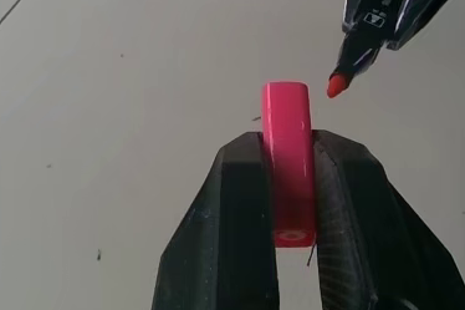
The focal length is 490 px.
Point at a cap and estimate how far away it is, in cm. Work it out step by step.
Pixel: (289, 161)
Opposite edges: (283, 81), (295, 247)
Size in the image = √((295 - 283)² + (247 - 81)²) = 166 px
Physical size ≈ 3.2 cm
Depth = focal length · physical size / size in the image = 490 · 3.2 / 166 = 9.4 cm
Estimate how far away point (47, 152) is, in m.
0.21
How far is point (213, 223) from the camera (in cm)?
6.8
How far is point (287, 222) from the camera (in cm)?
8.8
